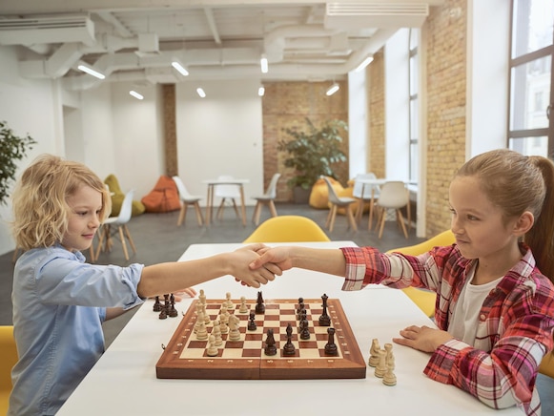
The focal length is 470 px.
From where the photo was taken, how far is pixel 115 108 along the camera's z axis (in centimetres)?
1245

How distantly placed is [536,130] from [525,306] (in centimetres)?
457

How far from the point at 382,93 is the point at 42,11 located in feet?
21.7

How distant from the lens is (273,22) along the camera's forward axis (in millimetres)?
8859

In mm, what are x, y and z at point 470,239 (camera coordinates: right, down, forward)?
(518, 85, 1250)

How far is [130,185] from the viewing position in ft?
41.2

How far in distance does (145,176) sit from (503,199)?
12.0 m

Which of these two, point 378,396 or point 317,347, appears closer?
point 378,396

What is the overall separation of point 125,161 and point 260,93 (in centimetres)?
407

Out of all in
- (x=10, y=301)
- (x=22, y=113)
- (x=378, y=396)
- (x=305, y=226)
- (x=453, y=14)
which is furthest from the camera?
(x=22, y=113)

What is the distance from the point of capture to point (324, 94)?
43.5ft

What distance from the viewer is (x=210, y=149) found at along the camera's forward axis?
12.5m

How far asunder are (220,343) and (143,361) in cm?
21

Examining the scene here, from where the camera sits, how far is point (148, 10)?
7.95m

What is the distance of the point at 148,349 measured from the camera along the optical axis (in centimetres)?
133

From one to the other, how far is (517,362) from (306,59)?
11161 millimetres

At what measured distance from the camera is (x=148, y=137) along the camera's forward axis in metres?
12.4

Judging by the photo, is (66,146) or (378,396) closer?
(378,396)

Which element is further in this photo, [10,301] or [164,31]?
[164,31]

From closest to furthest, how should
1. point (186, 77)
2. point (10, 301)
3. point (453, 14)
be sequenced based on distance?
1. point (10, 301)
2. point (453, 14)
3. point (186, 77)

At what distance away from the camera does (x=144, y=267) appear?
52.8 inches

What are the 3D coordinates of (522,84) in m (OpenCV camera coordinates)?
(2.82, -1.42, 5.38)

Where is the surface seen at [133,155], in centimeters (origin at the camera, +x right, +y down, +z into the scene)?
(-383, -142, 1246)
